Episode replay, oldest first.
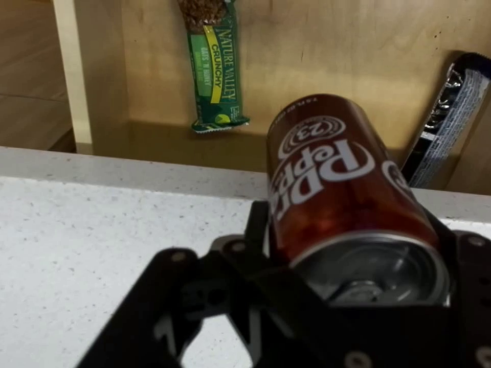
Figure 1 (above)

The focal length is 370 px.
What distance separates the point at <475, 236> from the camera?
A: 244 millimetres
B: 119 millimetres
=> B
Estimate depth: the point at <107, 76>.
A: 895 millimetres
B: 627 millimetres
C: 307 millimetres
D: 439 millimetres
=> C
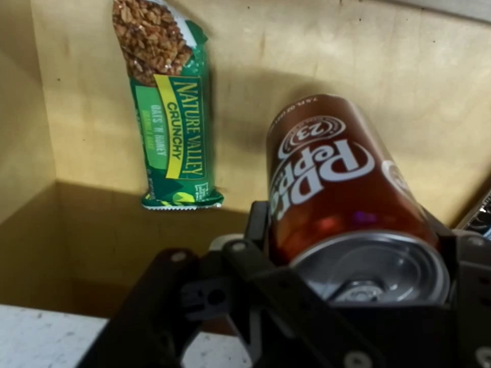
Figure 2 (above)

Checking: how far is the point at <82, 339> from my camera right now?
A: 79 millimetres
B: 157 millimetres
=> B
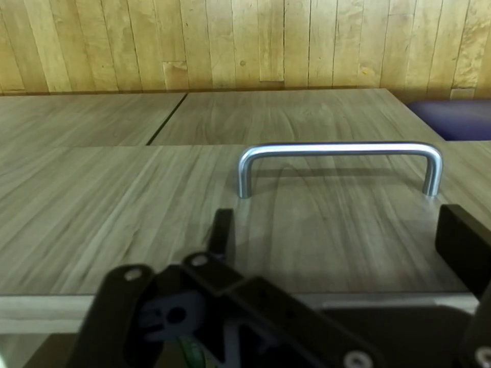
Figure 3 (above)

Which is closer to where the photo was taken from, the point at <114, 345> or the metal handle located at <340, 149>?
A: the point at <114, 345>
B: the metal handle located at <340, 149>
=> A
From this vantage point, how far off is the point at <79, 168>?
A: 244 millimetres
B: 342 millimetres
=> A
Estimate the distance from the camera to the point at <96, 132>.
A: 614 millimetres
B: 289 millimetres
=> A
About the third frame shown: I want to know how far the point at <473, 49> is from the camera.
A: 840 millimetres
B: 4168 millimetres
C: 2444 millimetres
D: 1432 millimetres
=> A
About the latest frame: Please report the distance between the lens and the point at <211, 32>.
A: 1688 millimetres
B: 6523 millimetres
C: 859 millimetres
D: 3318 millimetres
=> C
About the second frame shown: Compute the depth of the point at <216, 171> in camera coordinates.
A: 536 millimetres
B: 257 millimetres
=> B
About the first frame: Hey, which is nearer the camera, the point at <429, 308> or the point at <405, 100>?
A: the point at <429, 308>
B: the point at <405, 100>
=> A
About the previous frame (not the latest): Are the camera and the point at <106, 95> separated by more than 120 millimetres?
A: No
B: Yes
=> B
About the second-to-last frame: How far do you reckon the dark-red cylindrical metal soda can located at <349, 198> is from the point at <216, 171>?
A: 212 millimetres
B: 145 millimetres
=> B
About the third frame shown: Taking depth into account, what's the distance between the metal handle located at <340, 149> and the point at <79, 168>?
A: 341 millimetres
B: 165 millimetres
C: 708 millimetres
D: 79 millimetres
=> B
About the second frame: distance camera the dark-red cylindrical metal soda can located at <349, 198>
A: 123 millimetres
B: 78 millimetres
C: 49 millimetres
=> A
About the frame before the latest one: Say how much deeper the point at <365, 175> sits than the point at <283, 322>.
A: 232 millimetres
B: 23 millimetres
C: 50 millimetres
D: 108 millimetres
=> C
